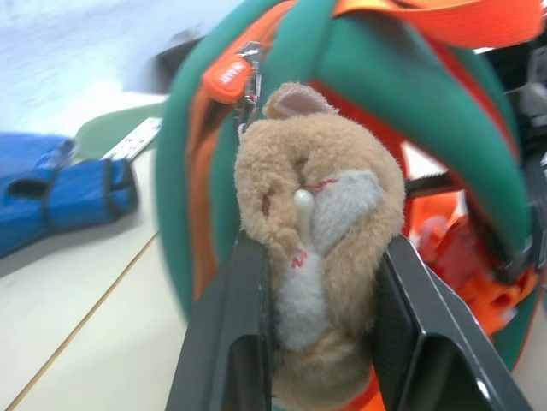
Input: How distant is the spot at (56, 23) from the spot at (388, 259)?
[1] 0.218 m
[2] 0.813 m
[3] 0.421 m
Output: [2]
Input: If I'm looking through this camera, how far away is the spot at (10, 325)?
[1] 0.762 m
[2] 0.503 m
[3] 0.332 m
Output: [3]
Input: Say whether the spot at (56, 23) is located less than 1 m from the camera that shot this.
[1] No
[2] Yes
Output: [2]
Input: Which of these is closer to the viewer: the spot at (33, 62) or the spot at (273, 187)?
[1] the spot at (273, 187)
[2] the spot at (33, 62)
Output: [1]
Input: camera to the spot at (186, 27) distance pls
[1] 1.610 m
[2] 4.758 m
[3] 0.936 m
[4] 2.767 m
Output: [3]
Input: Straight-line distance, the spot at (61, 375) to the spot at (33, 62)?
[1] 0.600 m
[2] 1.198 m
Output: [1]
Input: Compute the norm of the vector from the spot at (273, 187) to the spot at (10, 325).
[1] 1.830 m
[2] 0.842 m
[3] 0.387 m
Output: [3]
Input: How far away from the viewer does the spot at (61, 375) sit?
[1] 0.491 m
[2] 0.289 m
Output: [2]
